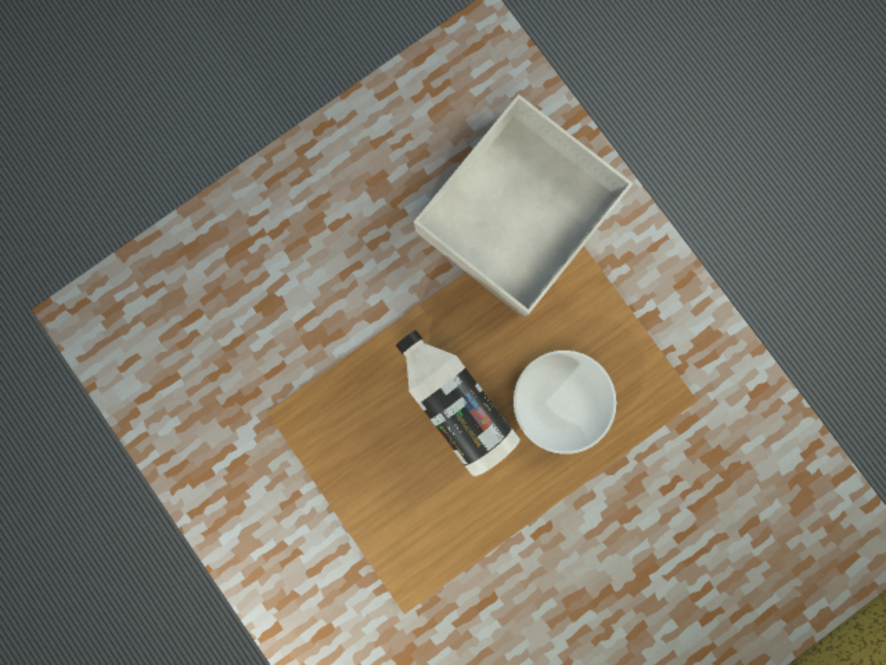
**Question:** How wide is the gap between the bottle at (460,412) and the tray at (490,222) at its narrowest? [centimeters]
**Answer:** 8.8 cm.

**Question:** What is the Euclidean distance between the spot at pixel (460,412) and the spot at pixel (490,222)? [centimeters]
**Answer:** 23.7 cm.

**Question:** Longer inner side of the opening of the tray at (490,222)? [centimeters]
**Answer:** 18.6 cm.

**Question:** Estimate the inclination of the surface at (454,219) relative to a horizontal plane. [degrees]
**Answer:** 0°.

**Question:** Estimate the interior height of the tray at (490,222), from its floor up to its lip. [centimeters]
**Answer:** 4.4 cm.

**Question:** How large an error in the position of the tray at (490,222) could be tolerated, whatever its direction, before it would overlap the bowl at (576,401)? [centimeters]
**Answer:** 5.0 cm.

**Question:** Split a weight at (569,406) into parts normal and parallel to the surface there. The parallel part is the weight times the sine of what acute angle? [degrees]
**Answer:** 0°.

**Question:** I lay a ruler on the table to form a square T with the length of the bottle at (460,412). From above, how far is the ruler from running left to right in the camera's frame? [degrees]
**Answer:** 33°.

